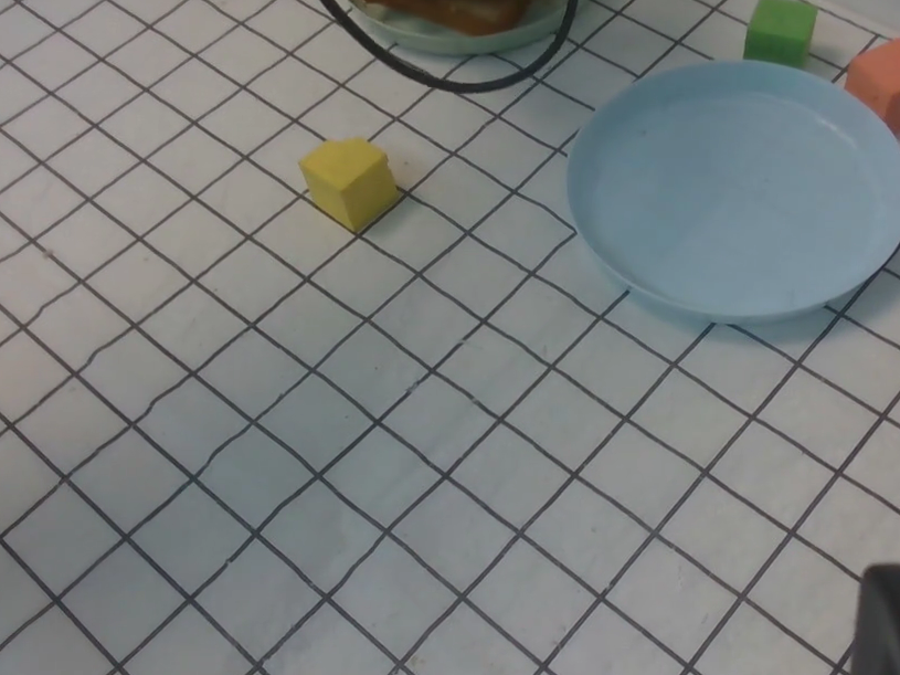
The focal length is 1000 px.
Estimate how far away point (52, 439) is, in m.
0.511
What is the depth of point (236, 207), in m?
0.589
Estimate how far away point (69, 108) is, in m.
0.640
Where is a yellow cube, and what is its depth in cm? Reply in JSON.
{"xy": [346, 170], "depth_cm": 55.3}
